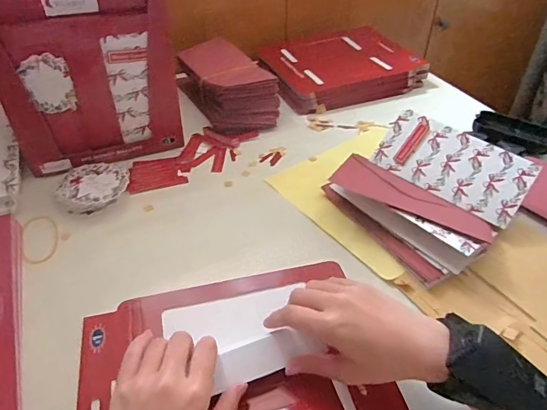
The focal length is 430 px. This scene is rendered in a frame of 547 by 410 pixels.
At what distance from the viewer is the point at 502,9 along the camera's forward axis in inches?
50.18

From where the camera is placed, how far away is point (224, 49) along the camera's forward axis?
0.728 m

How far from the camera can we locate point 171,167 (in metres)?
0.580

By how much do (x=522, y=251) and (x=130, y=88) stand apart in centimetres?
49.7

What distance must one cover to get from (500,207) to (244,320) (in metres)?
0.316

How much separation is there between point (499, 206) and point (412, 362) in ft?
0.847

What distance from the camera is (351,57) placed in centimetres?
78.7

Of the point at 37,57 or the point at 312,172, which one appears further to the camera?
the point at 312,172

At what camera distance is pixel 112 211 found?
51.4 cm

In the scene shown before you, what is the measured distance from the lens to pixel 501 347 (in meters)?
0.271

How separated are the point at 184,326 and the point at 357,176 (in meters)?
0.261

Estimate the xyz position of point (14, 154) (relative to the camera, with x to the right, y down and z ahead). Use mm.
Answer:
(-340, -66, 558)

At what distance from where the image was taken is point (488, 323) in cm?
40.6

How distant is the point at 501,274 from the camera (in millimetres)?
446

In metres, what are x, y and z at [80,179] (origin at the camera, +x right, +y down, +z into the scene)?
(-0.234, -0.031, 0.518)

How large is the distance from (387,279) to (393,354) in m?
0.138

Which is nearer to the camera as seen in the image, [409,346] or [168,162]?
[409,346]

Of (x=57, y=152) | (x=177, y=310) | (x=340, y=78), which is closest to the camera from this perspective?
(x=177, y=310)

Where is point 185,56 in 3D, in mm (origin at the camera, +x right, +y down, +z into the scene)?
(-144, -244, 700)

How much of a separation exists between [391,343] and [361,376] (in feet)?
0.133

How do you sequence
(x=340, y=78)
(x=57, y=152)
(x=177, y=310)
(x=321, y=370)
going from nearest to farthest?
1. (x=321, y=370)
2. (x=177, y=310)
3. (x=57, y=152)
4. (x=340, y=78)

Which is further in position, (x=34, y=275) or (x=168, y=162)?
(x=168, y=162)

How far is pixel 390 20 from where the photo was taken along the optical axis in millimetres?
963
